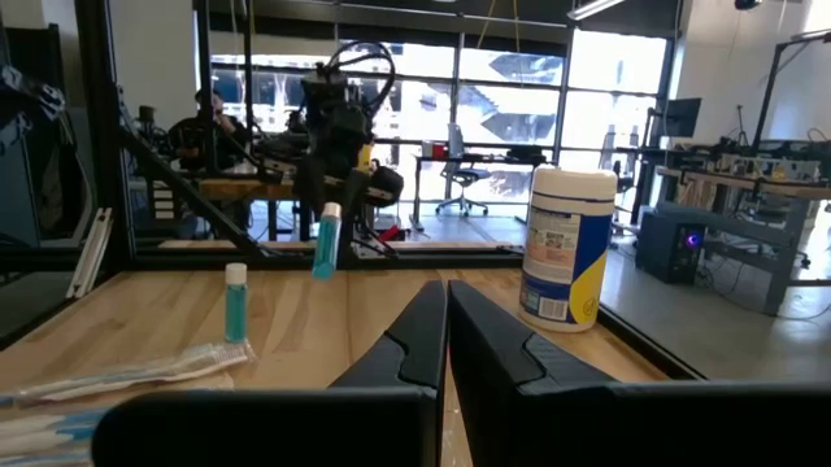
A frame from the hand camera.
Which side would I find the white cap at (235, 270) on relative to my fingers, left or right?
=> left
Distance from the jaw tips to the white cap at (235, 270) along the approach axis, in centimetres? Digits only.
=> 33.4
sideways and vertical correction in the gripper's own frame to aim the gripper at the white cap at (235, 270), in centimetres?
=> left by 21.2, down by 15.5
